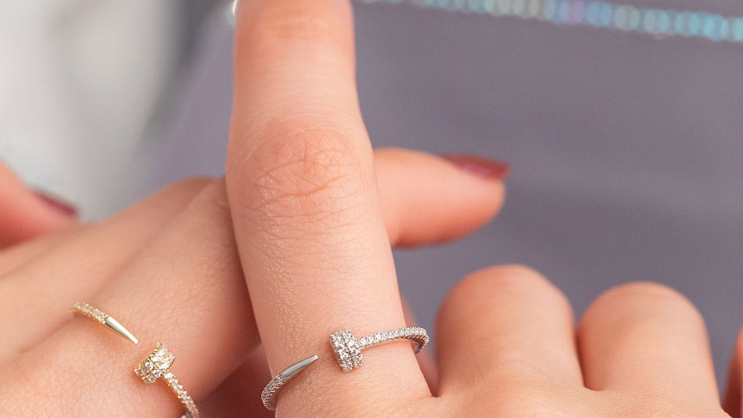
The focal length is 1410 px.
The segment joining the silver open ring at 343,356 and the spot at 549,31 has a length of 3.7 in.
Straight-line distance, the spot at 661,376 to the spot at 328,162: 1.8 in.
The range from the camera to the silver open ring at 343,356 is 6.3 in.
